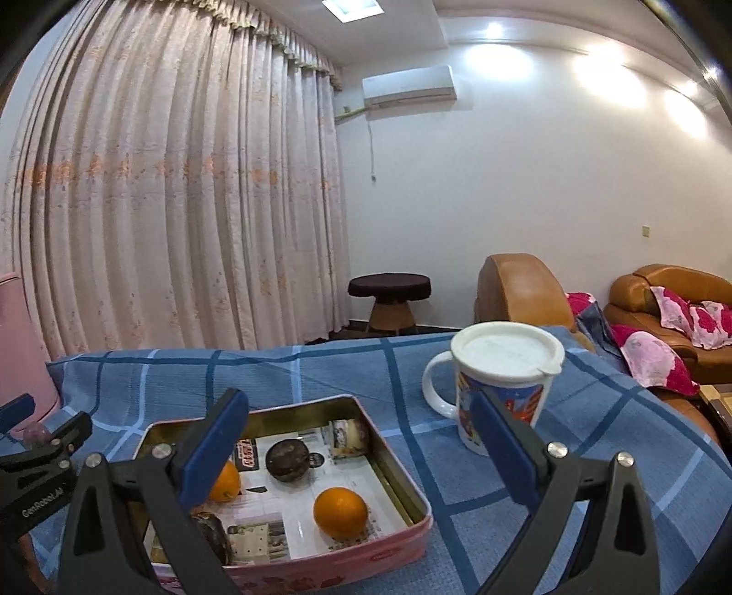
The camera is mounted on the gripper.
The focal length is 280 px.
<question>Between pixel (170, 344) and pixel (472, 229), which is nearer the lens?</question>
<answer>pixel (170, 344)</answer>
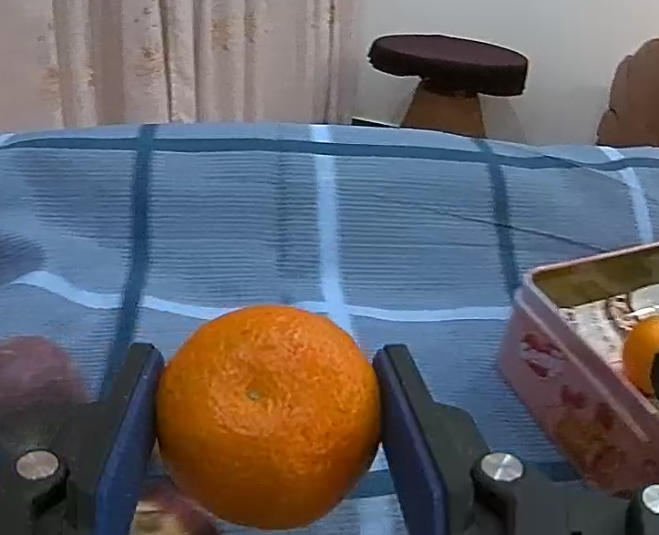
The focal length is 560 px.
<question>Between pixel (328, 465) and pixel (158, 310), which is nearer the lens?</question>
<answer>pixel (328, 465)</answer>
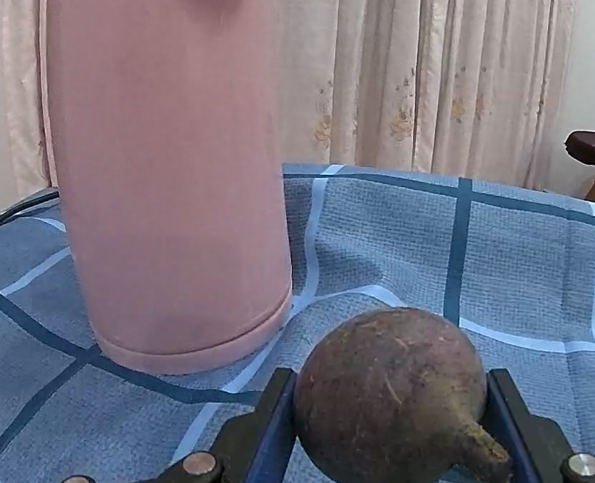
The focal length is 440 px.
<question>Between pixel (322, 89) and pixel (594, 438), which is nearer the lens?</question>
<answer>pixel (594, 438)</answer>
